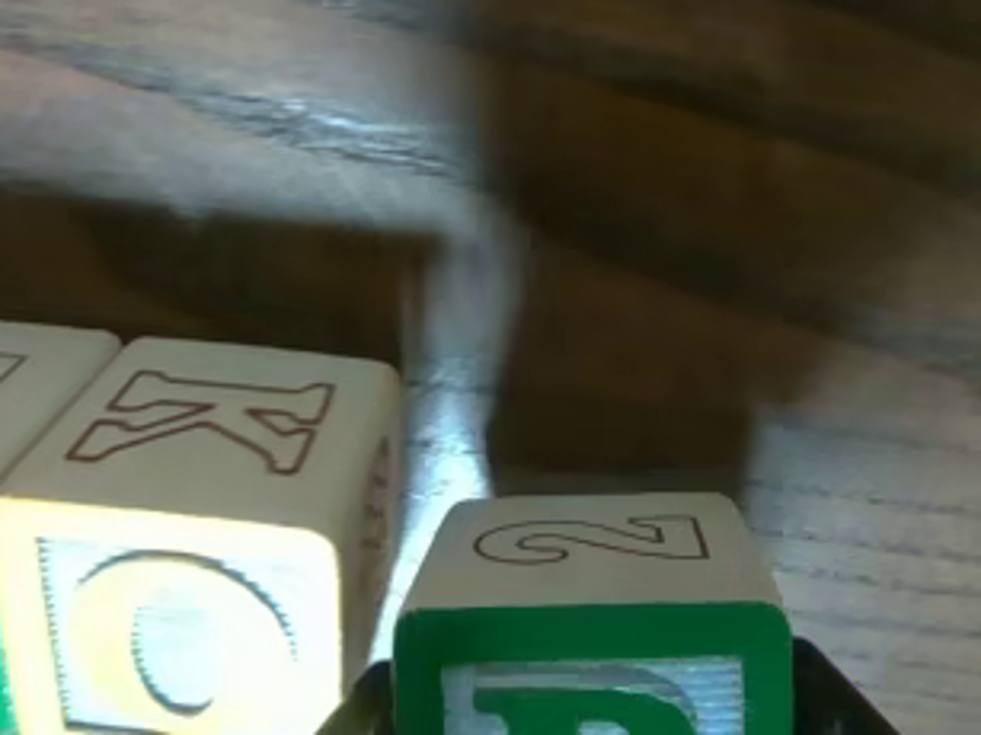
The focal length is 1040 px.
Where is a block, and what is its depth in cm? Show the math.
Pixel: (589, 634)
Edges: (397, 717), (790, 717)
Size in the image = 790 − 397 = 393 px
Actual size ≈ 3.1 cm
Distance from the camera = focal length × actual size / size in the image = 1040 × 3.1 / 393 = 8.2 cm
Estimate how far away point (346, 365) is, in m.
0.11
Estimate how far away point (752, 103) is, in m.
0.10
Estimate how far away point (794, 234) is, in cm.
10.3
